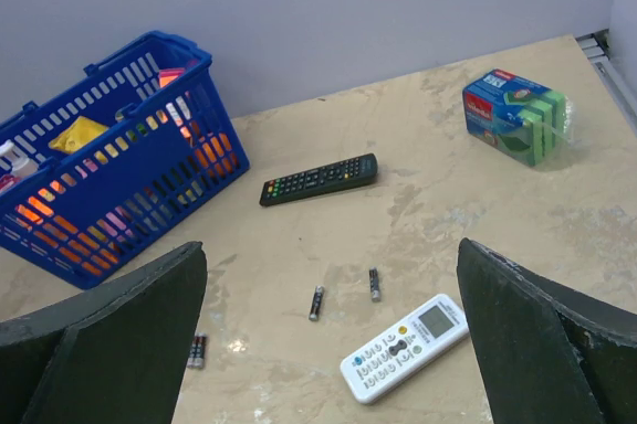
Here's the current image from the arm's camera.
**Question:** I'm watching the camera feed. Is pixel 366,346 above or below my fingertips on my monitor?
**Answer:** below

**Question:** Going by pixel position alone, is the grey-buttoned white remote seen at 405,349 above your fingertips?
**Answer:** no

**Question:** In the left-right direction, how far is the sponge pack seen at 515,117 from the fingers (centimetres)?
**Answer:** right: 21.6 cm

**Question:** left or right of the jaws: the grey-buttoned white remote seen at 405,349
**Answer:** right

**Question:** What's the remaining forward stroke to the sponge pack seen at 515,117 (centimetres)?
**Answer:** ~31.8 cm

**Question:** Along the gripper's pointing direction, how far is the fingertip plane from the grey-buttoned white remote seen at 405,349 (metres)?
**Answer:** ~0.072 m

